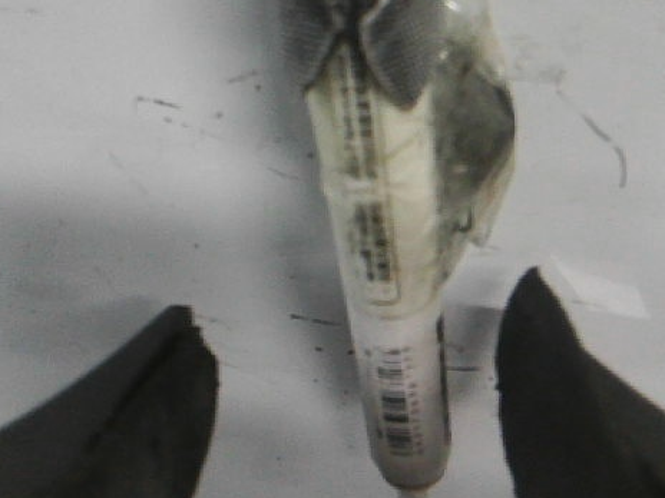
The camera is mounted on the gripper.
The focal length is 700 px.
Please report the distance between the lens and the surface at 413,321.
Somewhere near 10.4 cm.

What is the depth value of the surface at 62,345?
15.5 cm, roughly.

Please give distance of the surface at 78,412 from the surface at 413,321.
Somewhere around 4.6 cm.

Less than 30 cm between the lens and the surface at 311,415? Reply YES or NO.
YES.

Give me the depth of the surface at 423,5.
Approximately 7.9 cm.

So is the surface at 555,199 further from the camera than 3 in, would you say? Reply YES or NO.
YES.

